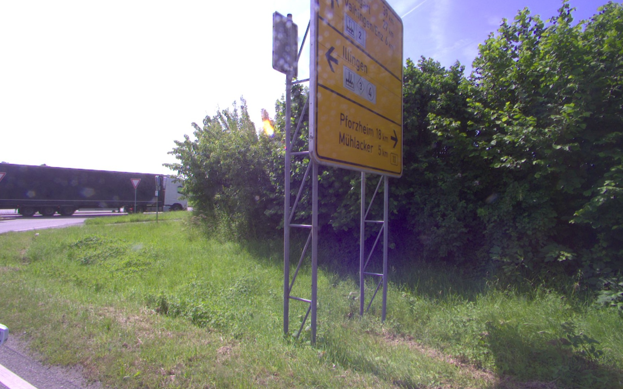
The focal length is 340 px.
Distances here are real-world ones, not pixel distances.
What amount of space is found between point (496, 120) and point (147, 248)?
9652 mm

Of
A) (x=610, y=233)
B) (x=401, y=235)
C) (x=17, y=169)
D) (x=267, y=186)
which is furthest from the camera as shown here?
(x=17, y=169)

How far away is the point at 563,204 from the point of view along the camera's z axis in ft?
21.1

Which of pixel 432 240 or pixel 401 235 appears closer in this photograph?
pixel 432 240

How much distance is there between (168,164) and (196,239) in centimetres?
547

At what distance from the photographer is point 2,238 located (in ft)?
42.5

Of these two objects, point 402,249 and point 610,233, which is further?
point 402,249

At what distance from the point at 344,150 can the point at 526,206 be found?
4.18 m

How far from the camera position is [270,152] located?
9.57 metres

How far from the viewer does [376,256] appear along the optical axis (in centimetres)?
810

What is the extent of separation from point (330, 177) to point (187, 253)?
504 centimetres

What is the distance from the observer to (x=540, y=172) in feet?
21.0

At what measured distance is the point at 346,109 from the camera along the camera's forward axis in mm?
4153

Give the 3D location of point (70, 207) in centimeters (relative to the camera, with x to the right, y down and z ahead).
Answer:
(-2071, 111, 2872)

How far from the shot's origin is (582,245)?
21.5 feet

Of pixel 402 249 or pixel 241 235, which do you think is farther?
pixel 241 235

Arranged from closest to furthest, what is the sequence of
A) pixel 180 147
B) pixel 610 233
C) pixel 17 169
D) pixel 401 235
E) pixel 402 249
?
pixel 610 233
pixel 402 249
pixel 401 235
pixel 180 147
pixel 17 169

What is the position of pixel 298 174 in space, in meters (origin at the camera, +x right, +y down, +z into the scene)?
(-0.33, -0.47, 8.33)

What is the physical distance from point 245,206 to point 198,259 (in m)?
2.45

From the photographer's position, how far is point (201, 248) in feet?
34.0

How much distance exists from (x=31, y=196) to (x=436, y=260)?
1254 inches

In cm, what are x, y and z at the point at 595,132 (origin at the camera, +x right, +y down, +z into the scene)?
(502, -107, 604)

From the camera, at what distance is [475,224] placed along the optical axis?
7.17 metres
